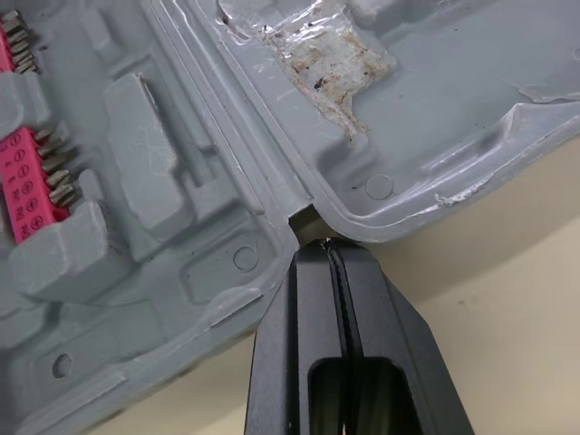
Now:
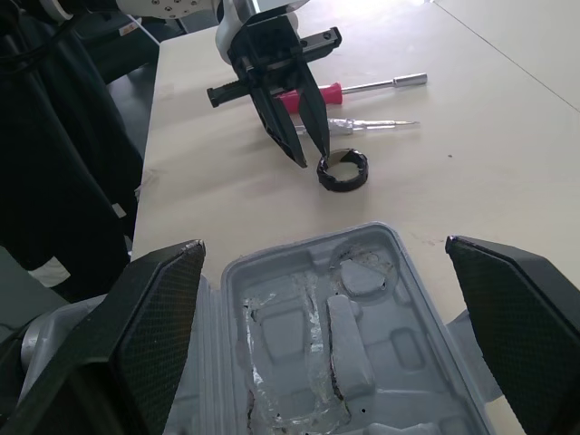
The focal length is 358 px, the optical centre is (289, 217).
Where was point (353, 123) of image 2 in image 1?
out of view
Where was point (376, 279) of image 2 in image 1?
out of view
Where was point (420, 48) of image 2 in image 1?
out of view
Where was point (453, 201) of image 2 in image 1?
out of view
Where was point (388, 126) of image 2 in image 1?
out of view
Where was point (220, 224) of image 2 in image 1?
out of view
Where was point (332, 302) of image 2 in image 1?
out of view
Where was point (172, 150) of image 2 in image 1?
out of view
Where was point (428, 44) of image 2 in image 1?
out of view
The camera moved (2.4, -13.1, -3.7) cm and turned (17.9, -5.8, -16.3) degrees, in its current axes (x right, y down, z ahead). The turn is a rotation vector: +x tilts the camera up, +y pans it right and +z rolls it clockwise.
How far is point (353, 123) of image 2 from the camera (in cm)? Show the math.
Match in image 1: out of view, so can't triangulate
Depth: about 33.9 cm
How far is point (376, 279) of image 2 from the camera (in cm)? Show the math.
Match in image 1: out of view, so can't triangulate
Depth: about 23.2 cm
